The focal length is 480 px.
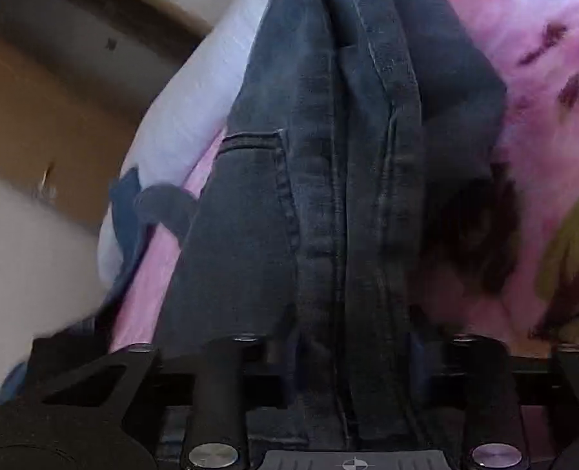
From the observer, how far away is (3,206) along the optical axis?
2001mm

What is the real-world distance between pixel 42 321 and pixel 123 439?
2098 millimetres

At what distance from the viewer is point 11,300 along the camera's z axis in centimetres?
180.6

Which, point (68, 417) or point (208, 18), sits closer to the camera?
point (68, 417)

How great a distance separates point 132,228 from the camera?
44.04 inches

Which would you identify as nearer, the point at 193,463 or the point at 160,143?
the point at 193,463

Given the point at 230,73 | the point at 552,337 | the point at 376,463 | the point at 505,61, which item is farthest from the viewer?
the point at 230,73

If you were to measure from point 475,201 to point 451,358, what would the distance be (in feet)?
0.419

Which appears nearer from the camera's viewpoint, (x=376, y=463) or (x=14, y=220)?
(x=376, y=463)

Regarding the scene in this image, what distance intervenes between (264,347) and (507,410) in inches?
1.87

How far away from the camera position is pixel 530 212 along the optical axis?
165 millimetres

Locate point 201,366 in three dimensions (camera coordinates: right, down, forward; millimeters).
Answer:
(-17, 24, 87)

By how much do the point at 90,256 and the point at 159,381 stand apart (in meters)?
2.301

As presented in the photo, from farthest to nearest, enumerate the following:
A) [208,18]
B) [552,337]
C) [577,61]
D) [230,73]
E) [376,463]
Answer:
[208,18]
[230,73]
[577,61]
[552,337]
[376,463]

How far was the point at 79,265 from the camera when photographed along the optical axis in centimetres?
211.6

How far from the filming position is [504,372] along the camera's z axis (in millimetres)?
76

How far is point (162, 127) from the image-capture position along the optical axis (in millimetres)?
1008

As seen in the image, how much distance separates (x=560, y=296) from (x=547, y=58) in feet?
0.402

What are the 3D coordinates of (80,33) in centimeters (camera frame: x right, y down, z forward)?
(-121.2, -108.3, 235.7)

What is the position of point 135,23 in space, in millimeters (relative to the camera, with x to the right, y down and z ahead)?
(-886, -1138, 2394)

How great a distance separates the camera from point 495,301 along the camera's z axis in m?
0.163

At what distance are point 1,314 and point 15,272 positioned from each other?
0.215m

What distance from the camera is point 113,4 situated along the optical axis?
7.499ft
